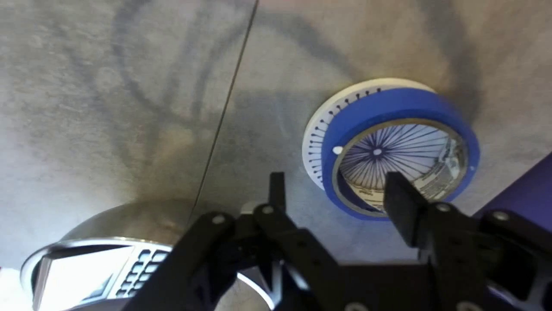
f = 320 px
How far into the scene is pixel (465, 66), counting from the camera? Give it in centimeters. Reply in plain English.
Close to 18.6 cm.
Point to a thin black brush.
I can't find the thin black brush in this picture.
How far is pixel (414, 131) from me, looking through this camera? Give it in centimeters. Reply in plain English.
The depth is 20.9 cm.
